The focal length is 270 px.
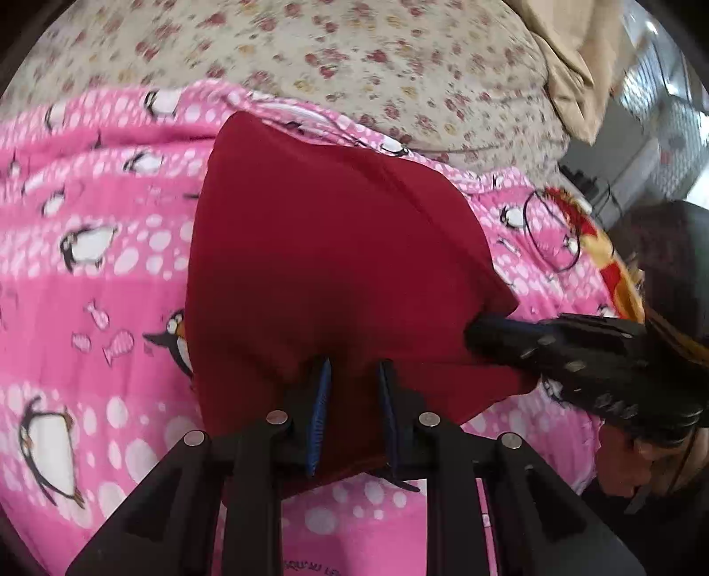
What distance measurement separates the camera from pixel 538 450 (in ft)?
0.490

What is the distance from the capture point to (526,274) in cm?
29.8

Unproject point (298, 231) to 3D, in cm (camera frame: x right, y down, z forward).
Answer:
(-2.6, -3.1, 12.4)

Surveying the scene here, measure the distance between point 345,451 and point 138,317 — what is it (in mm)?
125

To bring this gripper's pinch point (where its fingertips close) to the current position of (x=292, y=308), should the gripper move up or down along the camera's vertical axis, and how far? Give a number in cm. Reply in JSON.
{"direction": "up", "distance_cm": 3.0}

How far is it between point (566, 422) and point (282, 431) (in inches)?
9.74

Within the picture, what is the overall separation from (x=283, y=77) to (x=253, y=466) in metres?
0.389

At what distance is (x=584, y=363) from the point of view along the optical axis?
93mm

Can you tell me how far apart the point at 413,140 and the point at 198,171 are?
0.969 feet

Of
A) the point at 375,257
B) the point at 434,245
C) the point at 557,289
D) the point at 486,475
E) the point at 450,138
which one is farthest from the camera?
the point at 450,138

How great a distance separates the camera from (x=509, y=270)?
0.288 meters

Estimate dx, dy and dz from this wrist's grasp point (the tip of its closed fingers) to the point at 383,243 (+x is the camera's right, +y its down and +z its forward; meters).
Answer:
(0.016, -0.064, 0.014)

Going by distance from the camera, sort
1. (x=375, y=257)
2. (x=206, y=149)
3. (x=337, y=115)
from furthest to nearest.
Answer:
1. (x=337, y=115)
2. (x=206, y=149)
3. (x=375, y=257)

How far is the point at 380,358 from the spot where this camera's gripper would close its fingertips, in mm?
14

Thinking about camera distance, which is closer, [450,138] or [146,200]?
[146,200]

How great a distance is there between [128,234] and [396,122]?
368mm

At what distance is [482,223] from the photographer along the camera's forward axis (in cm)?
37.0

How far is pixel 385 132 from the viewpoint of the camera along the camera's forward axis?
13.10 inches

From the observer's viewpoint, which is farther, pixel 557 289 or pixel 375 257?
pixel 557 289

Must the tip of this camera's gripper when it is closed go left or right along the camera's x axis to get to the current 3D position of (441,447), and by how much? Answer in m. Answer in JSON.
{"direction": "right", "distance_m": 0.024}

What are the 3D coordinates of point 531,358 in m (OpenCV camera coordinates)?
(0.092, 0.032, 0.119)

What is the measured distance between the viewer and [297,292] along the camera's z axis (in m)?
0.116

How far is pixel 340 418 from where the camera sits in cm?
11.1

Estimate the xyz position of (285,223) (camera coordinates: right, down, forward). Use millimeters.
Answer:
(-33, -35, 123)

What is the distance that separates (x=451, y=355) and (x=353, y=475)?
0.272 feet

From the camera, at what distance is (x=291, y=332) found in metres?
0.112

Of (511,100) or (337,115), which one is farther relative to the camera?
(511,100)
